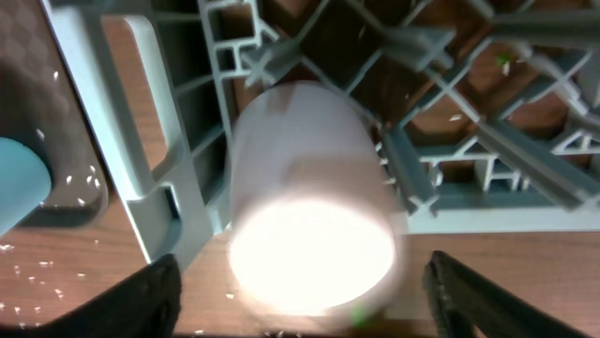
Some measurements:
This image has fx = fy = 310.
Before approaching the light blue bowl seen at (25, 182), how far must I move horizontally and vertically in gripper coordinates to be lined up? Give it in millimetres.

192 mm left, 27 mm down.

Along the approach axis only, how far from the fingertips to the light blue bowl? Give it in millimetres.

116 mm.

